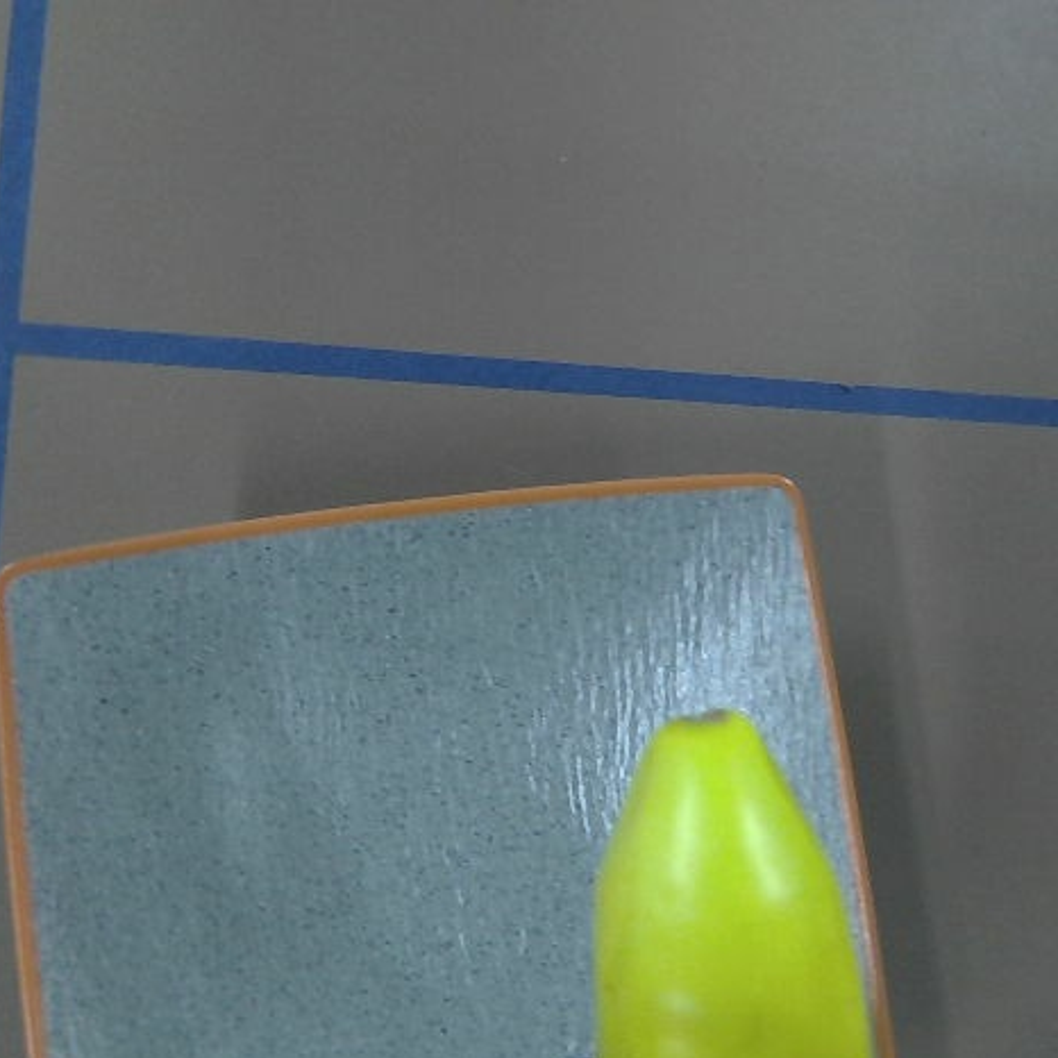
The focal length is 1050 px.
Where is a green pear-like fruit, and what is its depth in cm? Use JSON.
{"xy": [732, 986], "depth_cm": 14.0}
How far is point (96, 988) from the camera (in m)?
0.260
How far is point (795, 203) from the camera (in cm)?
37.5
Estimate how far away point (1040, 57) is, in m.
0.401
